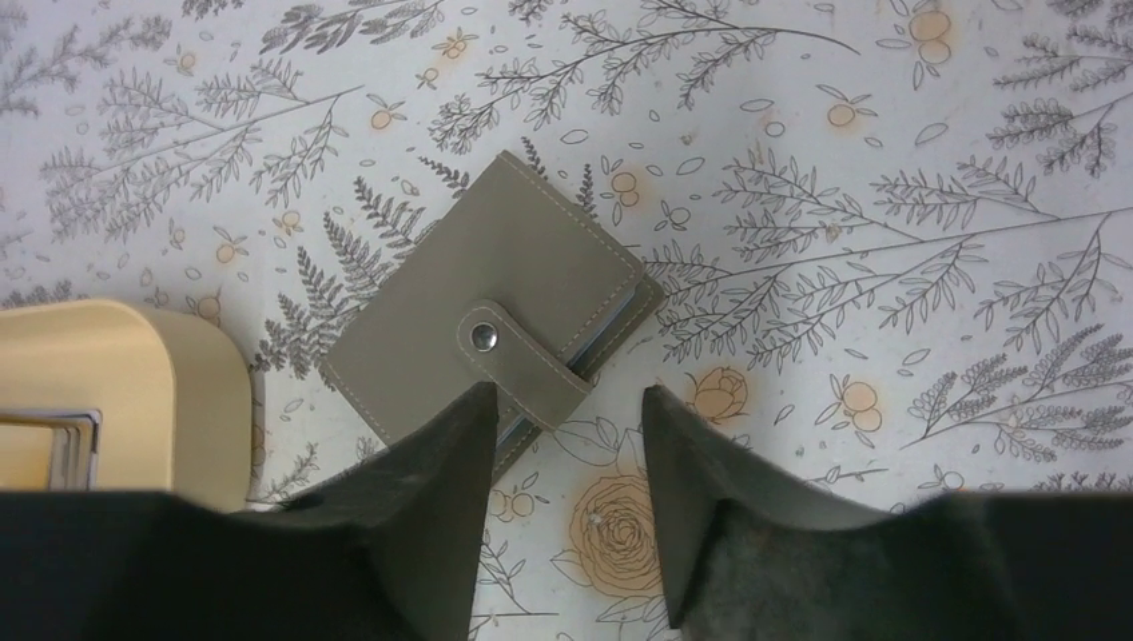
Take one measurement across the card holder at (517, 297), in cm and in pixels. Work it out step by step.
Physical span ≈ 8.0 cm
Opposite edges: (406, 257), (575, 407)
Span in the image = √((575 - 406)² + (407 - 257)²) = 226 px
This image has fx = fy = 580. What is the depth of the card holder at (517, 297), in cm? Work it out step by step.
Distance = focal length × physical span / span in the image = 580 × 8.0 / 226 = 20.5 cm
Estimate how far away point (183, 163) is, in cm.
25.5
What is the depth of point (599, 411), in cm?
20.4
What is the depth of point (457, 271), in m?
0.20
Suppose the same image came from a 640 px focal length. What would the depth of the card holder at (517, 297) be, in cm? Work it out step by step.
Distance = focal length × physical span / span in the image = 640 × 8.0 / 226 = 22.7 cm
